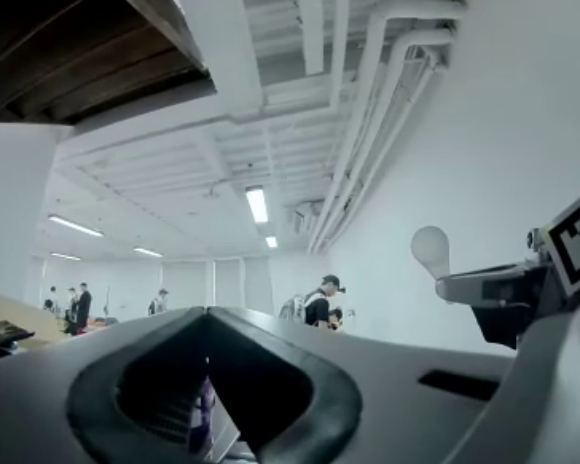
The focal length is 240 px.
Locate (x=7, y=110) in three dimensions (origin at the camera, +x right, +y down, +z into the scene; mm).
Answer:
(-1573, -664, 628)

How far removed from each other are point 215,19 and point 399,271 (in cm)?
254.6

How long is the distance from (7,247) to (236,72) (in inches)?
68.94

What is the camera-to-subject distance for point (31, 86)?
20.16 inches

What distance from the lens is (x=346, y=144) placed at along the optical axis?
72.50 inches

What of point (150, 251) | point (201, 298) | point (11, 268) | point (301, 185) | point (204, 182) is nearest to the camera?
point (11, 268)

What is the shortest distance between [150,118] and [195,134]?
1.284 ft

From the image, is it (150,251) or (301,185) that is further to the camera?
(150,251)

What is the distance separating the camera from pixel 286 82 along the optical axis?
1.320 m

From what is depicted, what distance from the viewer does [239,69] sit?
1097 millimetres

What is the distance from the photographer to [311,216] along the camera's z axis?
3958 mm

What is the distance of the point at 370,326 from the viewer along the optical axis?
3.467 metres

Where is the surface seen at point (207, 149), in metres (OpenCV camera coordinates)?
(-0.657, -0.689, 1.835)

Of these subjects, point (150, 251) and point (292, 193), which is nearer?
point (292, 193)

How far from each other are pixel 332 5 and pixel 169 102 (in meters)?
1.146

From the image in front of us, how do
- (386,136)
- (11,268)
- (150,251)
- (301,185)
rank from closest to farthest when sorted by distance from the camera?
(11,268) → (386,136) → (301,185) → (150,251)

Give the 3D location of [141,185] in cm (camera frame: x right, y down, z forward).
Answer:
(-184.2, -55.3, 257.6)

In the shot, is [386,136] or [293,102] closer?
[293,102]

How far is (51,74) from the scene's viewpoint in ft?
1.697

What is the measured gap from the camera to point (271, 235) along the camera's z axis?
4.740m

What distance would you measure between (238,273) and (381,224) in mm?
3523

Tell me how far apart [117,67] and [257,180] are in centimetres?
192.1

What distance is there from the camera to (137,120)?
1253 mm
